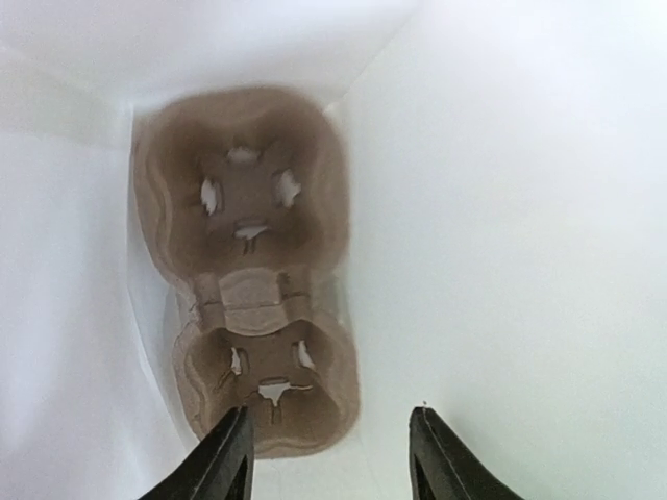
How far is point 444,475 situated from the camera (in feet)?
0.208

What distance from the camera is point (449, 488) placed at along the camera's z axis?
0.194 feet

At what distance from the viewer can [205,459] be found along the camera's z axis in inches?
2.53

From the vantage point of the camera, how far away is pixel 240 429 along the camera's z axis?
0.267ft

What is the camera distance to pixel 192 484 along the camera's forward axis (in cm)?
5.5

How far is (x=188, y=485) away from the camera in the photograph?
2.16 inches
